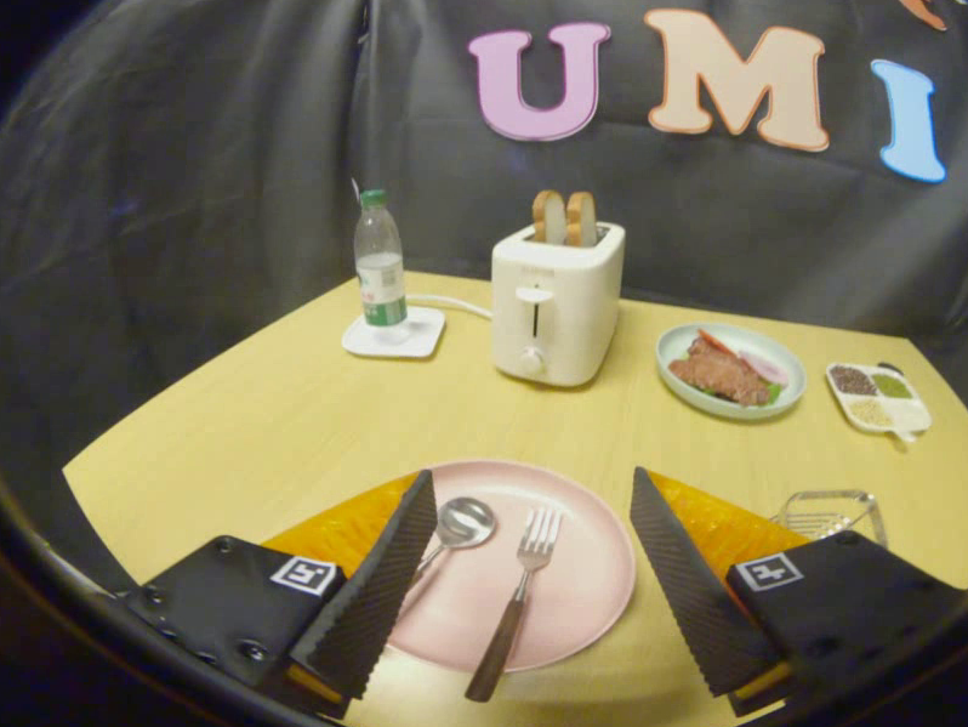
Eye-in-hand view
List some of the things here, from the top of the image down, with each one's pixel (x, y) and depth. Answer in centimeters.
1. colorful letter: [781, 67], 47.8 cm
2. colorful letter: [502, 106], 68.8 cm
3. bread slice: [547, 206], 47.1 cm
4. bread slice: [580, 225], 45.7 cm
5. plastic bottle: [377, 244], 46.8 cm
6. white toaster: [554, 310], 41.2 cm
7. white square coaster: [417, 336], 56.0 cm
8. bowl: [672, 345], 52.7 cm
9. meat: [709, 368], 44.1 cm
10. silver spoon: [463, 522], 26.2 cm
11. pink plate: [457, 560], 23.5 cm

